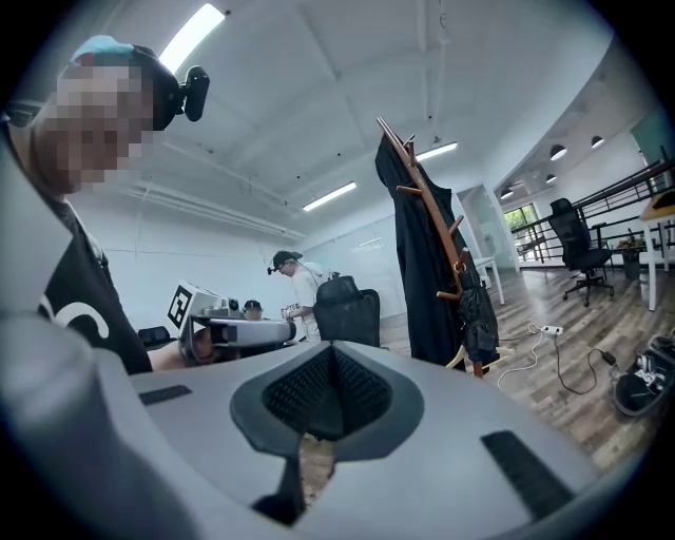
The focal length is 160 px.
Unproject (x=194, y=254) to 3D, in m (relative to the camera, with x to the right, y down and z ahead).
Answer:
(-2.368, -0.194, 2.123)

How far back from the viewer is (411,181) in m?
0.522

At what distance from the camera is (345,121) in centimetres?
228.3

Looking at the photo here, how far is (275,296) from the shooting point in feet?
11.293

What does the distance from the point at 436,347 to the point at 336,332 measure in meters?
0.681

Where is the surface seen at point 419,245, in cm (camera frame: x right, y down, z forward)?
(30.5, -7.9, 55.4)

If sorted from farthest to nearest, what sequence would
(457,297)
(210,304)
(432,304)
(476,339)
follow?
(432,304)
(457,297)
(476,339)
(210,304)

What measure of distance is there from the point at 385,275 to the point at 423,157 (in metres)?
2.649

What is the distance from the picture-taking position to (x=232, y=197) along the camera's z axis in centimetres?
269.6

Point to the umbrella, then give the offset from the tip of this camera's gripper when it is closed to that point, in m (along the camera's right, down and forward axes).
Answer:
[480, 323], offset (0.424, 0.113, 0.252)

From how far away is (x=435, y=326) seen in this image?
1.688 ft

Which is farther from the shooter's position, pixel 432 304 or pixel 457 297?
pixel 432 304

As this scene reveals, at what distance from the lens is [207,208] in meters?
2.000

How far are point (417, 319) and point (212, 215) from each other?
9.958 feet

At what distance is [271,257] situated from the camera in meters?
3.710

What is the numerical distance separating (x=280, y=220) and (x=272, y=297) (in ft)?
6.482

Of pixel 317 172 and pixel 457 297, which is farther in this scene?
pixel 317 172

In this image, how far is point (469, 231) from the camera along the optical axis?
3115 millimetres
